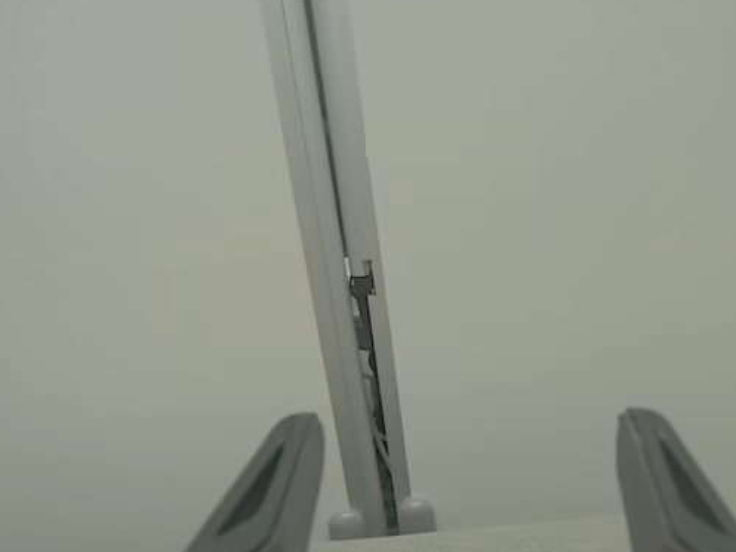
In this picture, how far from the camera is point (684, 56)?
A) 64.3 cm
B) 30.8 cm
A
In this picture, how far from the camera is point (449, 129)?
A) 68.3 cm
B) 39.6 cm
A
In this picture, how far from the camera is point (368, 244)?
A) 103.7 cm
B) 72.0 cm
B
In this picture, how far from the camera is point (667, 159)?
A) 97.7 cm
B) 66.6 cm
B
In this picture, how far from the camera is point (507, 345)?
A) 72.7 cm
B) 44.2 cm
A
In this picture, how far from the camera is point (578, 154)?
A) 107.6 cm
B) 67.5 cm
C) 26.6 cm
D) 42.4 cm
B
